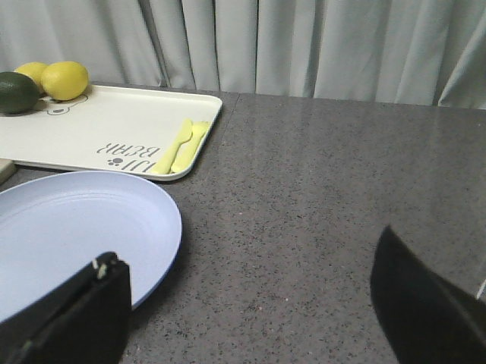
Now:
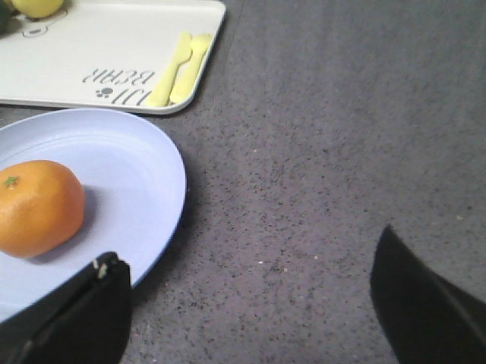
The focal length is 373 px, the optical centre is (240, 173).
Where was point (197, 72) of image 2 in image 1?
[196, 150]
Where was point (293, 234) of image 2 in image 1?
[269, 280]
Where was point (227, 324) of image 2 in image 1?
[207, 351]
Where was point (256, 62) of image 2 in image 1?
[245, 145]
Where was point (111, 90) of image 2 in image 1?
[121, 160]
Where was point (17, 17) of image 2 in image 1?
[44, 99]
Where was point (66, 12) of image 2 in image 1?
[86, 97]
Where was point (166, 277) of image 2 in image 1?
[157, 310]
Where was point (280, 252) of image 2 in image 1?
[257, 294]
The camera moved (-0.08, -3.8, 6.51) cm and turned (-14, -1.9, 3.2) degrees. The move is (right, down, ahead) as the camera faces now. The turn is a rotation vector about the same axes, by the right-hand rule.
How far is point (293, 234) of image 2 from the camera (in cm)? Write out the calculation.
Match in image 1: (269, 280)
Lens distortion: small
Corrected for the turn = (269, 280) rotated by (14, 1.9, -3.2) degrees = (283, 184)
Parallax in y = 184 - 234 = -50 px
Pixels from centre = 184 - 173 = 11 px
Depth = (focal length * move down - pixels from centre * move ahead) / parallax = (373 * (-3.8) - 11 * 6.51) / (-50) = (-1417.4 - 71.61) / (-50) = -1489.01 / (-50) = 29.8 cm
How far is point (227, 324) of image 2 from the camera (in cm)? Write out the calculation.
Match in image 1: (207, 351)
Lens distortion: small
Corrected for the turn = (207, 351) rotated by (14, 1.9, -3.2) degrees = (228, 250)
Parallax in y = 250 - 324 = -74 px
Pixels from centre = 250 - 173 = 77 px
Depth = (focal length * move down - pixels from centre * move ahead) / parallax = (373 * (-3.8) - 77 * 6.51) / (-74) = (-1417.4 - 501.27) / (-74) = -1918.67 / (-74) = 25.9 cm
